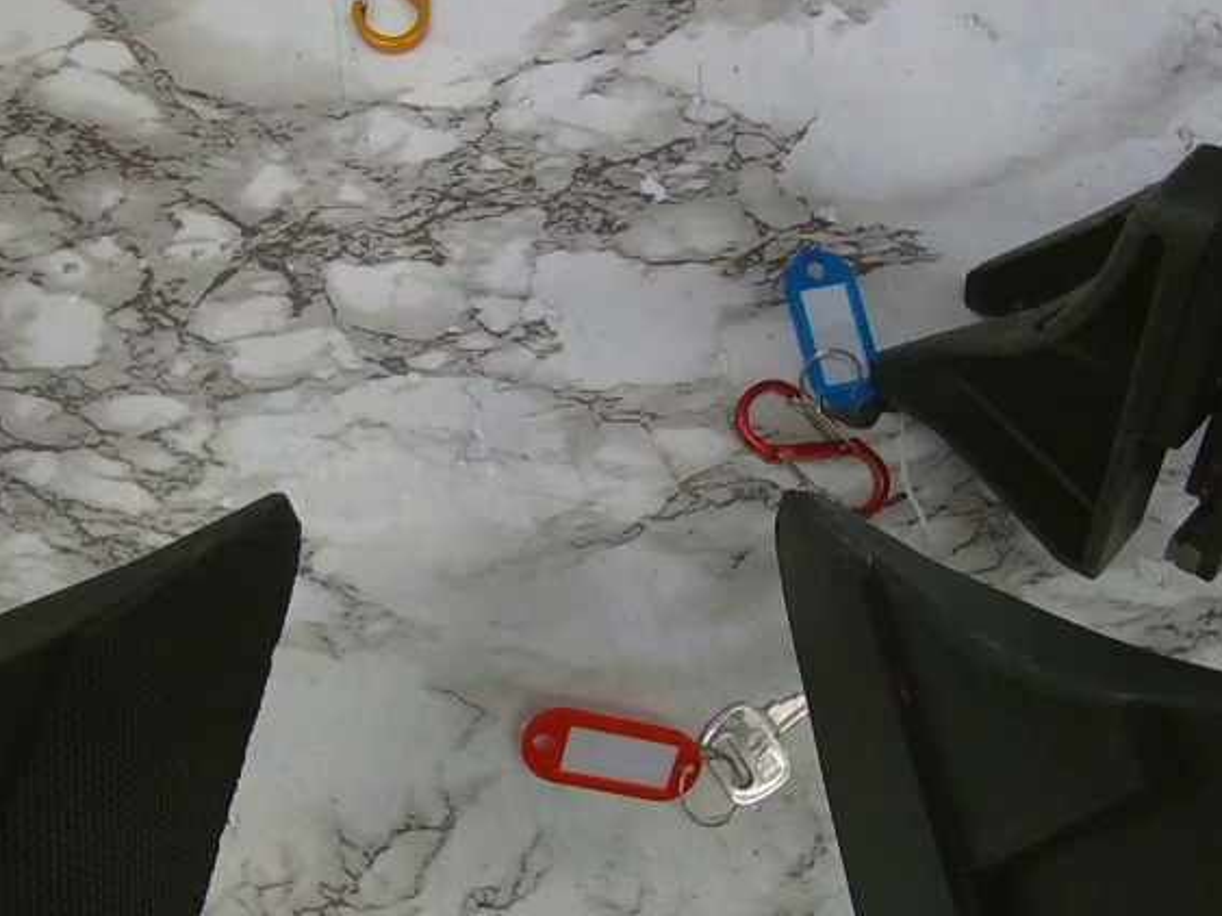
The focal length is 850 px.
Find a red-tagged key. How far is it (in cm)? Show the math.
Position in the image: (574, 747)
Opposite edges: (523, 737), (700, 771)
Span in pixels = √((700 - 523)² + (771 - 737)²) = 180 px
Real span ≈ 4.9 cm
Distance = focal length · real span / span in pixels = 850 · 4.9 / 180 = 23.1 cm
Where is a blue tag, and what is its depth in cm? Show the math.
Position in the image: (828, 320)
Opposite edges: (812, 249), (852, 407)
Span in pixels = √((852 - 812)² + (407 - 249)²) = 163 px
Real span ≈ 4.9 cm
Distance = focal length · real span / span in pixels = 850 · 4.9 / 163 = 25.6 cm
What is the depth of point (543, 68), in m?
0.259
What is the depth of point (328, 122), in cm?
24.8
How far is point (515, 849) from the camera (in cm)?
22.5
